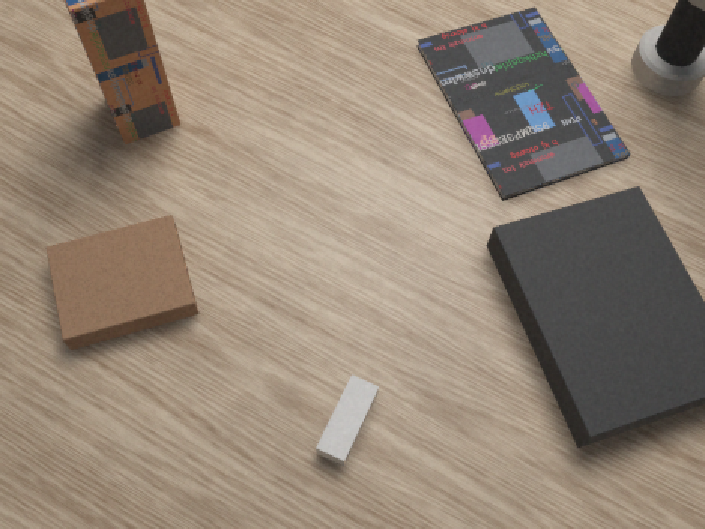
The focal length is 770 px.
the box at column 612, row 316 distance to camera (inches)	29.2
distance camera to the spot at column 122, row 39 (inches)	29.3
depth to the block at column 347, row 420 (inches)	28.0
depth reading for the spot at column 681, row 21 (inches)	33.3
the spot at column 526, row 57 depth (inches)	36.4
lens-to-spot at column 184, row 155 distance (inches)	34.0
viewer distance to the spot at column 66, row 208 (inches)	32.7
